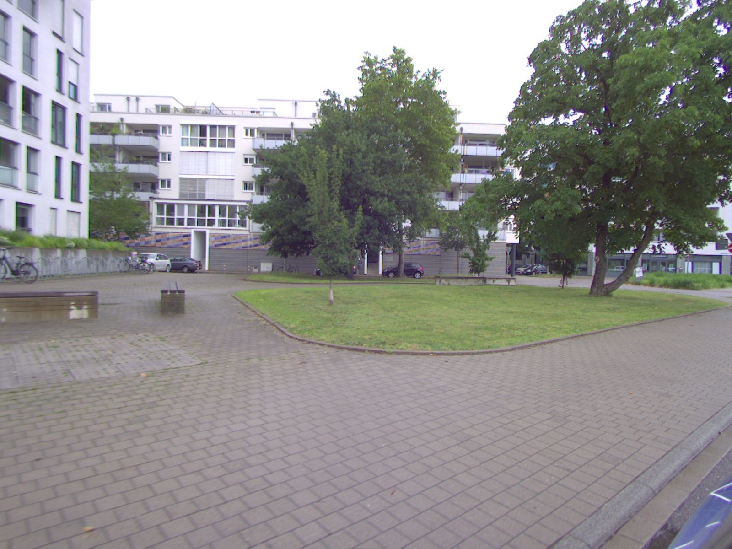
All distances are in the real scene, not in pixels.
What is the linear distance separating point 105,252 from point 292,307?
19.0 m

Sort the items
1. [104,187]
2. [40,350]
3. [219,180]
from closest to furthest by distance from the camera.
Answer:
[40,350] < [104,187] < [219,180]

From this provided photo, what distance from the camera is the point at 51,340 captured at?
6965 millimetres

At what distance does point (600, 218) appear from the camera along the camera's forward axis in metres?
19.0

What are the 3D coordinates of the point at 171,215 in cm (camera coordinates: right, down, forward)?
(-2189, -636, 5075)

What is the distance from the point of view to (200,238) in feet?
159

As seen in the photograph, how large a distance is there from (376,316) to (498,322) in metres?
2.72

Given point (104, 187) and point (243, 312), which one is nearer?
point (243, 312)

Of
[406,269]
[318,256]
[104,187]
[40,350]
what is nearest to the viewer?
[40,350]

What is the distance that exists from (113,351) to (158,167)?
4647cm

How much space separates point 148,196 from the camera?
1896 inches

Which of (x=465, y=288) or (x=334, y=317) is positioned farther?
(x=465, y=288)

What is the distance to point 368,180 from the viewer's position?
23.6m

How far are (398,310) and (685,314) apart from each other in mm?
8910

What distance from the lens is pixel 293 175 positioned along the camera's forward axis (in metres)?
28.0

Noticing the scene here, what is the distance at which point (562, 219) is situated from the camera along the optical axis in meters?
19.7

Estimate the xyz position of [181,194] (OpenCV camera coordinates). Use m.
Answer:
(-19.56, -8.17, 47.87)

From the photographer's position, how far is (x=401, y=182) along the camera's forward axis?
1025 inches

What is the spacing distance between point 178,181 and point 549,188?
39.8 meters

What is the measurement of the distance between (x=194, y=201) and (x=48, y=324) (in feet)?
133

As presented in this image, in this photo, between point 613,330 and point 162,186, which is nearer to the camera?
point 613,330

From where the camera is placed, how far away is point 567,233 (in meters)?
20.0

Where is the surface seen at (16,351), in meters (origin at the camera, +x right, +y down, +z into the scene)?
(-4.81, 1.02, 6.20)
